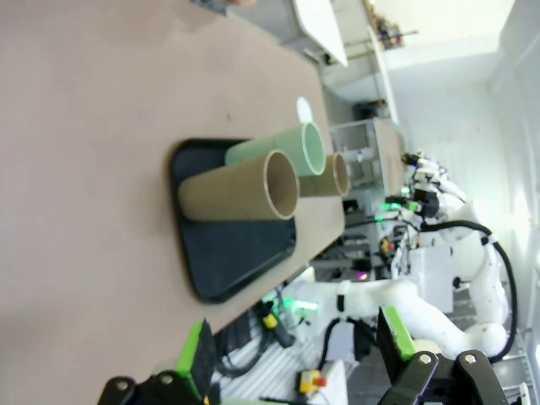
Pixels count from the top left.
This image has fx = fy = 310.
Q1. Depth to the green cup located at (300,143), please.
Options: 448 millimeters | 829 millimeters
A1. 448 millimeters

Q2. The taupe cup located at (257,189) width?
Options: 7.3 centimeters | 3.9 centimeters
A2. 7.3 centimeters

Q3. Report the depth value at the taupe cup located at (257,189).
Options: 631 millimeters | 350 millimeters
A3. 350 millimeters

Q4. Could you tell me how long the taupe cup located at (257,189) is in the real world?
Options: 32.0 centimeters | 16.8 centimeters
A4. 16.8 centimeters

